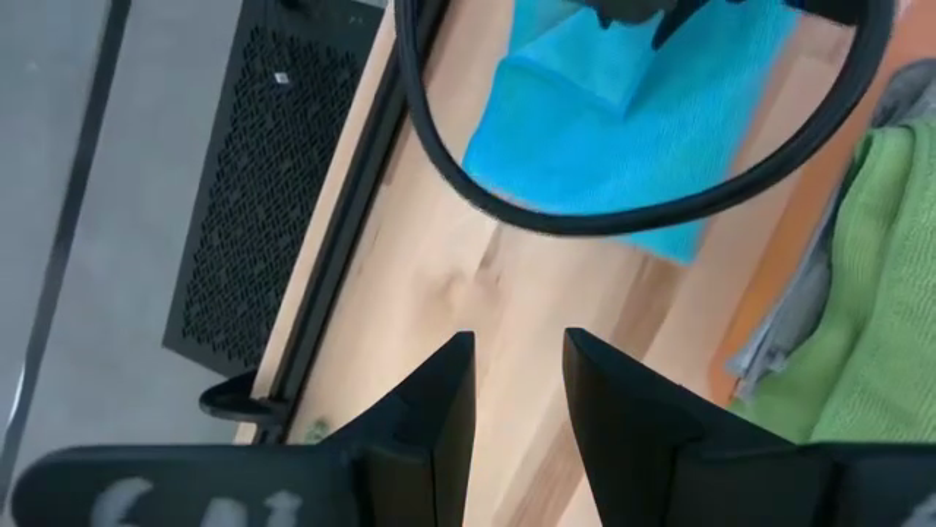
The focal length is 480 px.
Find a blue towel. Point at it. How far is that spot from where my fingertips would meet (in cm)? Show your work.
Where the fingertips would meet: at (516, 351), depth ~ 11.0 cm
Blue towel: at (616, 122), depth ~ 30.2 cm
Forward = object depth - fingertip depth = 30.2 - 11.0 = 19.2 cm
Right of the fingertips ~ 8.2 cm
Down from the fingertips ~ -11.2 cm
Total distance = sqrt(forward**2 + right**2 + down**2) = sqrt(19.2**2 + 8.2**2 + (-11.2)**2) = 23.7 cm
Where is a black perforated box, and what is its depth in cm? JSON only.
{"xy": [300, 49], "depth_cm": 66.1}
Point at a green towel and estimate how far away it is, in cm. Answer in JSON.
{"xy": [784, 404], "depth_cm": 24.4}
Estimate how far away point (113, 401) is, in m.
1.593
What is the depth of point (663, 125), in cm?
29.2
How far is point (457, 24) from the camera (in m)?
0.337
